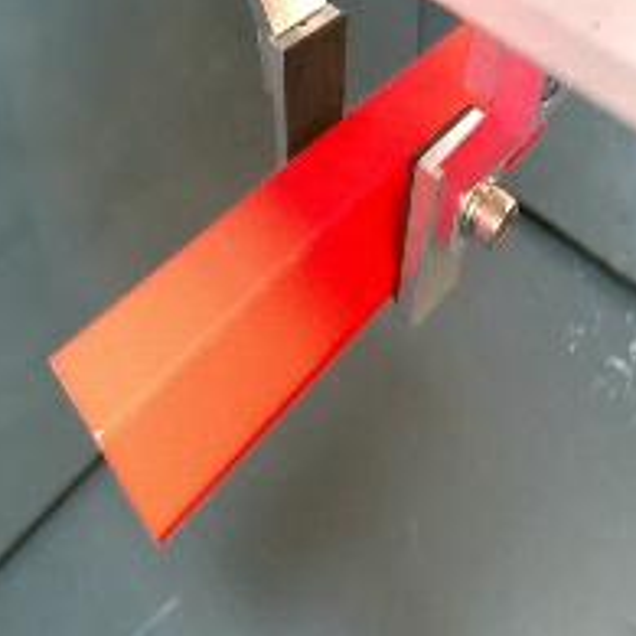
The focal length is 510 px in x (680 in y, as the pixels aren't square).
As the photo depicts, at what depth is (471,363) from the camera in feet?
0.929

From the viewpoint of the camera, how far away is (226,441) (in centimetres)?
12.6

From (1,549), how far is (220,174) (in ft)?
0.580

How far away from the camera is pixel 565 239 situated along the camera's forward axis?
321 mm

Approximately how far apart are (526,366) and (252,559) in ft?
0.545

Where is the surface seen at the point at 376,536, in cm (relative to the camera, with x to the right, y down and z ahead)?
(2.8, 7.8, 24.1)

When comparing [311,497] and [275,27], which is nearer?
[275,27]

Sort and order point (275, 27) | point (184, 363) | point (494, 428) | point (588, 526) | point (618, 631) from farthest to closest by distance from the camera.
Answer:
1. point (494, 428)
2. point (588, 526)
3. point (618, 631)
4. point (275, 27)
5. point (184, 363)

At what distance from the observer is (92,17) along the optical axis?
0.838 feet

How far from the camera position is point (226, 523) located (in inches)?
9.72

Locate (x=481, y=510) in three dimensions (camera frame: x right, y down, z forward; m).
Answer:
(0.079, 0.070, 0.244)

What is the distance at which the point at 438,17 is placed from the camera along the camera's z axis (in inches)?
14.14

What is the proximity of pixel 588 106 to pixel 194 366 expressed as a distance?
0.961 ft

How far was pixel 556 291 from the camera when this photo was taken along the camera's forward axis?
305 millimetres

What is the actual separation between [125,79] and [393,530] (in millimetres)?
215

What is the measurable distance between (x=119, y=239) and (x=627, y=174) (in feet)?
0.947

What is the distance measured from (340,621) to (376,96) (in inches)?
6.53

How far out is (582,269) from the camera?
312 mm

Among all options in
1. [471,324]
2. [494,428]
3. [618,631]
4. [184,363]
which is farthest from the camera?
[471,324]

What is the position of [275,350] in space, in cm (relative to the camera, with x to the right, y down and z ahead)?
(-1.1, 0.6, 12.9)

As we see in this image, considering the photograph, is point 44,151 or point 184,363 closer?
point 184,363

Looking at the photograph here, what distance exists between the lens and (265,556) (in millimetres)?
239

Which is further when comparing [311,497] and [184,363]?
[311,497]
